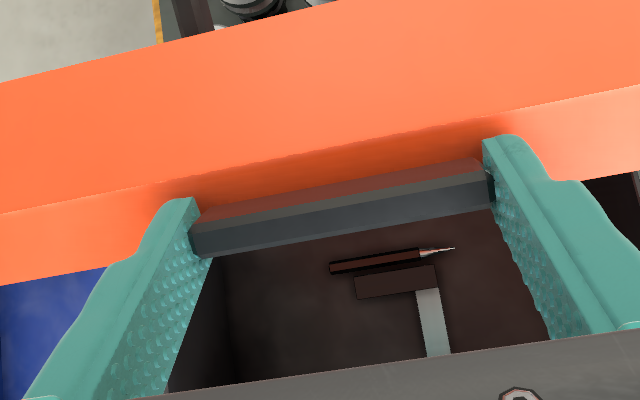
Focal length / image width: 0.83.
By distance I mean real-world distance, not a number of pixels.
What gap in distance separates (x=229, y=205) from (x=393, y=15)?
0.075 meters

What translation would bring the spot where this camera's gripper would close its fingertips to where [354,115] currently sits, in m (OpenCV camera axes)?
(0.004, -0.024, 0.000)

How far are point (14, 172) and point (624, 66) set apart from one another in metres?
0.182

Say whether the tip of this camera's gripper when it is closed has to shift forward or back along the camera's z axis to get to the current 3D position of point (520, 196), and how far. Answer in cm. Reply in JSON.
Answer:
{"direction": "back", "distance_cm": 3.9}

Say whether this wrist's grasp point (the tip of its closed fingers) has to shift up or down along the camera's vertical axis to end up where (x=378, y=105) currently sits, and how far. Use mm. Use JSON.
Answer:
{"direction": "up", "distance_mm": 26}

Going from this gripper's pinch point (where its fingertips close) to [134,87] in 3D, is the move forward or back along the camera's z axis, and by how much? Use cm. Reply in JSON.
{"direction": "forward", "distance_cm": 2.0}

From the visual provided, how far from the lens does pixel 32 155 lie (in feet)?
0.562

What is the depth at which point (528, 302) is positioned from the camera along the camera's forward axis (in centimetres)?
44.6

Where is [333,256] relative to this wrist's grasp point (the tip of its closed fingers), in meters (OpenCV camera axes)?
(0.007, 0.051, 0.328)

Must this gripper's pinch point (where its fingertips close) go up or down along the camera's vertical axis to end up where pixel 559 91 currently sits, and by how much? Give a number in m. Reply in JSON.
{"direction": "up", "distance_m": 0.029}

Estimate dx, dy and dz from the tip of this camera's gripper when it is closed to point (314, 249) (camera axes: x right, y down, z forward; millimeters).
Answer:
(-10, 45, 332)

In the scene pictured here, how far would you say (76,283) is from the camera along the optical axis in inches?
28.49

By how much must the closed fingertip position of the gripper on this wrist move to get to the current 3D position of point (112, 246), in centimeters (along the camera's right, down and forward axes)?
(-7.0, 1.5, 1.3)

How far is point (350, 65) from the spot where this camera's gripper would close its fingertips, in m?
0.040

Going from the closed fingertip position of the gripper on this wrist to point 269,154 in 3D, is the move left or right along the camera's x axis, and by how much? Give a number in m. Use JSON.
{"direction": "left", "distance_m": 0.020}

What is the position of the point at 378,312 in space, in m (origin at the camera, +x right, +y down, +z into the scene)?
(0.051, 0.098, 0.466)

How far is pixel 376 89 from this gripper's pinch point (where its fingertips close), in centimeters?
3.3

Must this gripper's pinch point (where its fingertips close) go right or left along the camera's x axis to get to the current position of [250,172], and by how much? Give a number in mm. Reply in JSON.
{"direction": "left", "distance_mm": 26}

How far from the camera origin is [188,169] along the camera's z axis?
0.158m

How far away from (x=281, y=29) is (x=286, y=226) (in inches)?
2.69
